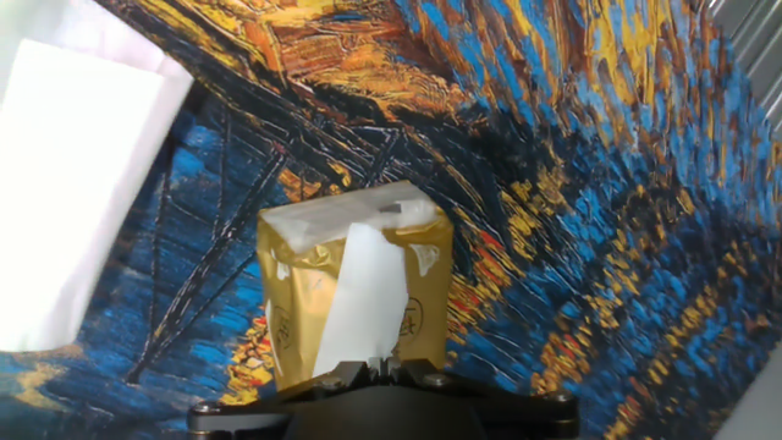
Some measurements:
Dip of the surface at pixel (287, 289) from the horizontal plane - 77 degrees
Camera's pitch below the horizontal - 54 degrees
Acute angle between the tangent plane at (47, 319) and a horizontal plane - 3 degrees
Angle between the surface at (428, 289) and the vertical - 74 degrees
